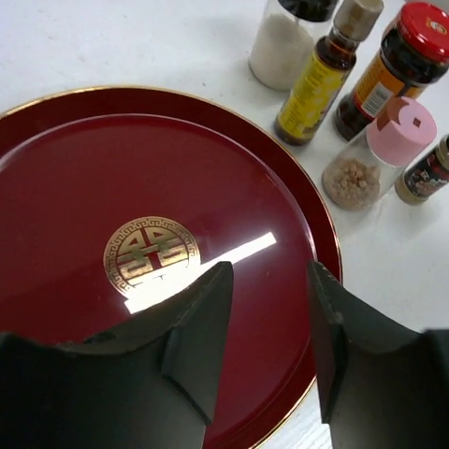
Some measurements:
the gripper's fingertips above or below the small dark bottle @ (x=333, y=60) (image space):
Below.
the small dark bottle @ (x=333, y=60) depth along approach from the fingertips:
8.1 inches.
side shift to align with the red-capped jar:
4.8 inches to the right.
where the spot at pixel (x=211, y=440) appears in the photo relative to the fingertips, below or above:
Below.
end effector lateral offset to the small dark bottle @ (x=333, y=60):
1.9 inches to the right.
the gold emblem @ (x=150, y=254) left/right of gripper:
Left.
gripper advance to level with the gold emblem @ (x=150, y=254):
3.2 inches.
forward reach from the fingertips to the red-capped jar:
8.7 inches.
